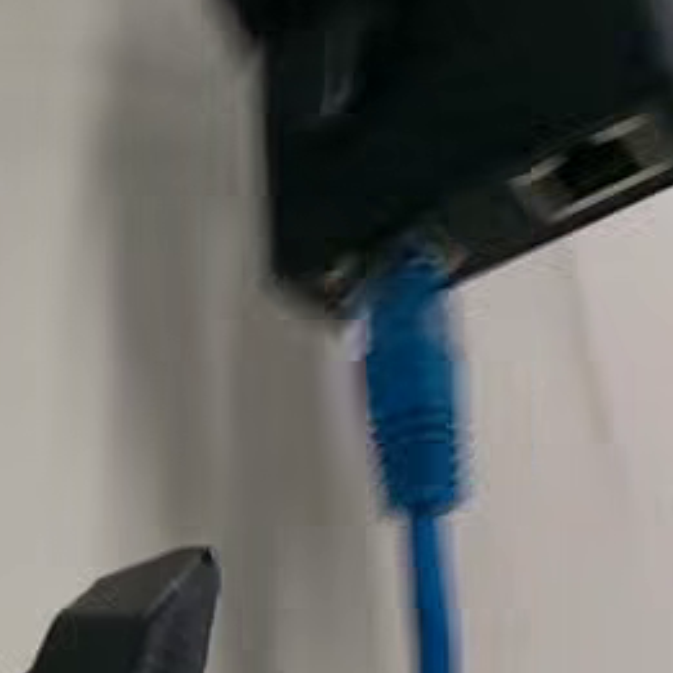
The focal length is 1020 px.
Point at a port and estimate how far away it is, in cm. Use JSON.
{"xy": [627, 156], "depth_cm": 13.7}
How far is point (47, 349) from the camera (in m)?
0.189
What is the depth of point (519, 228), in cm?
15.1
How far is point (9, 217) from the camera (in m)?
0.197
